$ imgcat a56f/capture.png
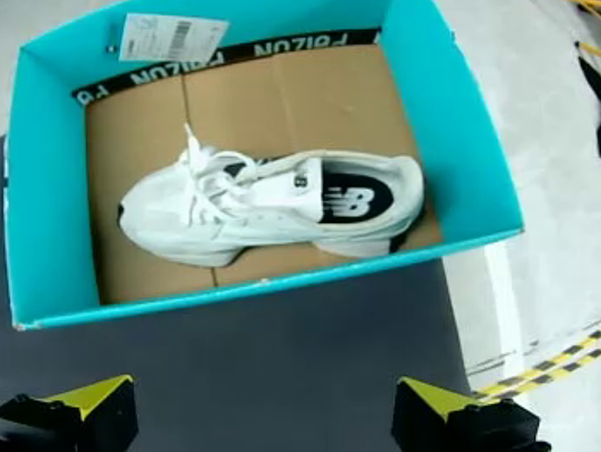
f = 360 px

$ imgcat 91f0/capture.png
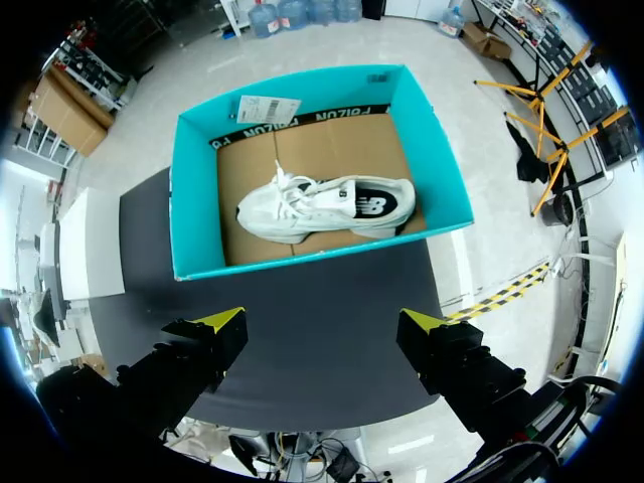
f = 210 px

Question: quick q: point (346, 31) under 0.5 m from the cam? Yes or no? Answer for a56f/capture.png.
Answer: Yes

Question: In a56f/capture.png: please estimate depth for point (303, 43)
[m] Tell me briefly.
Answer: The range from the camera to point (303, 43) is 0.408 m.

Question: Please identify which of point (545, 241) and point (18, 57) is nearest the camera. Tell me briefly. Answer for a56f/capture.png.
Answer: Of the two, point (545, 241) and point (18, 57), the one nearest the camera is point (18, 57).

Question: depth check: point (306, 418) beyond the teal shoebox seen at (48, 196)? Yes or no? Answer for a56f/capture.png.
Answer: Yes

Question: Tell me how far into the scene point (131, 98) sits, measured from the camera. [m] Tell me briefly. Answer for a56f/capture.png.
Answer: The distance between the lens and point (131, 98) is 0.405 m.

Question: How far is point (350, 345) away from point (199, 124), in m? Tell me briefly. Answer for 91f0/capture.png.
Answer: The straight-line distance between point (350, 345) and point (199, 124) is 0.506 m.

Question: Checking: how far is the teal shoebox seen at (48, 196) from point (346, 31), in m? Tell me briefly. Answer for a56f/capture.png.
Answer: Going straight from the teal shoebox seen at (48, 196) to point (346, 31) covers 0.378 m.

